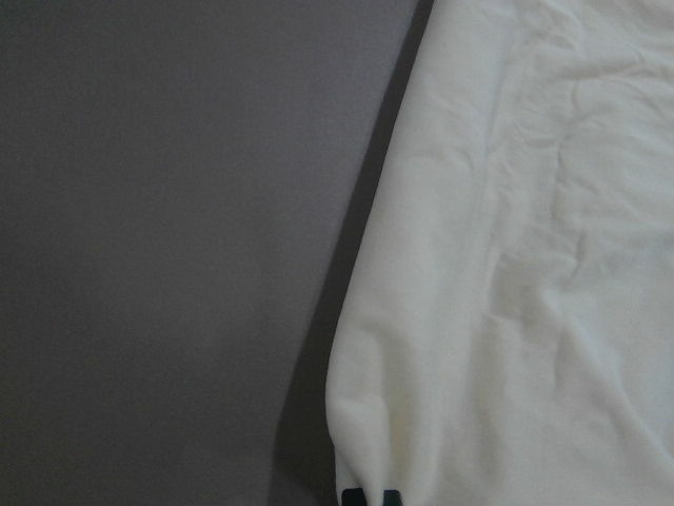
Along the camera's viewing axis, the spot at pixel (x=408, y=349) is 0.162 m out.
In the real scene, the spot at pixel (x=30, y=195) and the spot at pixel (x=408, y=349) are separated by 0.126 m, point to point.
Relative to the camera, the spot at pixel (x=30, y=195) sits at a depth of 0.146 m.
